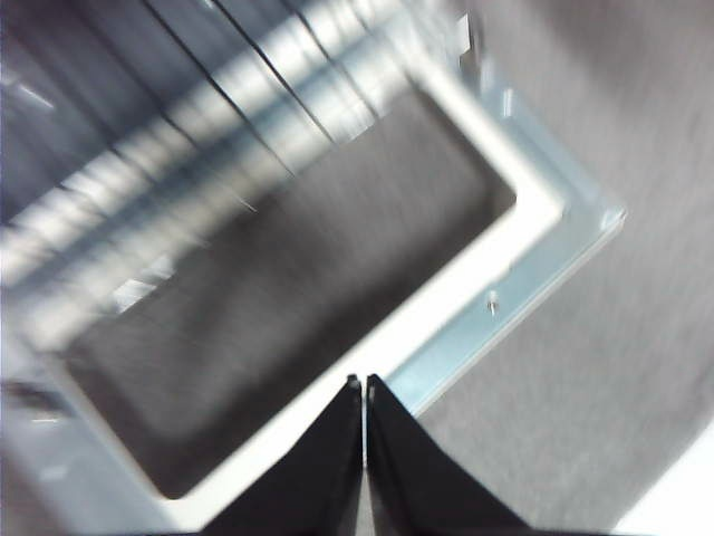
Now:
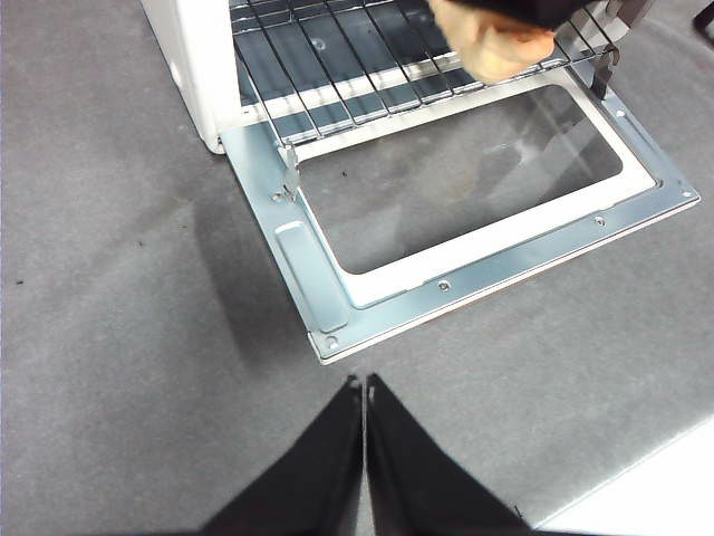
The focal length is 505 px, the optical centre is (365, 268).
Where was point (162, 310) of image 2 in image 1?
out of view
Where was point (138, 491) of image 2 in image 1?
out of view
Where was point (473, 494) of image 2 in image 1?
on the gripper
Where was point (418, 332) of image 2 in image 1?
hidden
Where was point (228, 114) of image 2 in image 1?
out of view
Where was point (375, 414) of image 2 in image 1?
on the gripper
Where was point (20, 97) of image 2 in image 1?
out of view
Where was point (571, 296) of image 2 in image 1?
[479, 379]
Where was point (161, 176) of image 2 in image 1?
out of view
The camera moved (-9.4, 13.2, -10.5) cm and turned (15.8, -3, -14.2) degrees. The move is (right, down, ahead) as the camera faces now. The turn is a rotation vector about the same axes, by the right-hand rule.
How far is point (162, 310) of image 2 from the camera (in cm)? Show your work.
Match in image 1: out of view, so can't triangulate
Estimated depth ~ 31.2 cm
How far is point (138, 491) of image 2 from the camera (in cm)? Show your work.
Match in image 1: out of view, so can't triangulate
Estimated depth ~ 27.0 cm
